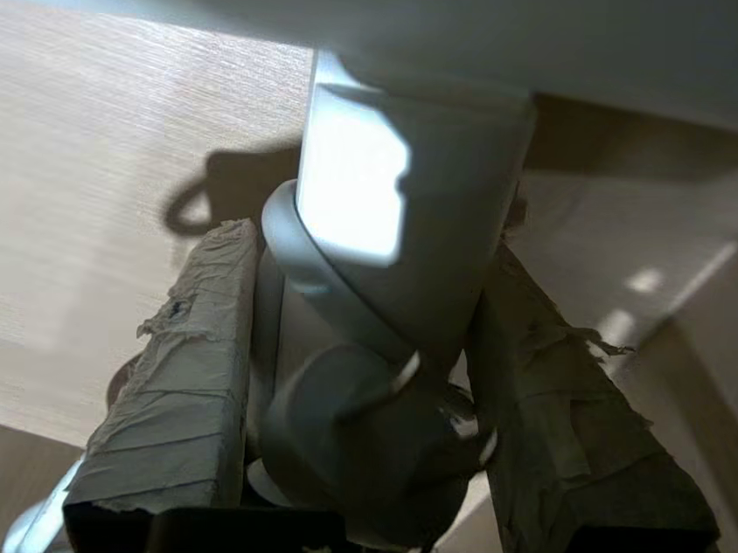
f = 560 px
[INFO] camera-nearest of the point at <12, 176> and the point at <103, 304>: The point at <12, 176>
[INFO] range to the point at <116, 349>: 0.186 metres
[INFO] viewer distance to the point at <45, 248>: 0.164 metres
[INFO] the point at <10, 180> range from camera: 0.152 metres
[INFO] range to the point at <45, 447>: 0.208 metres
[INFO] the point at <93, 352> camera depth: 0.186 metres
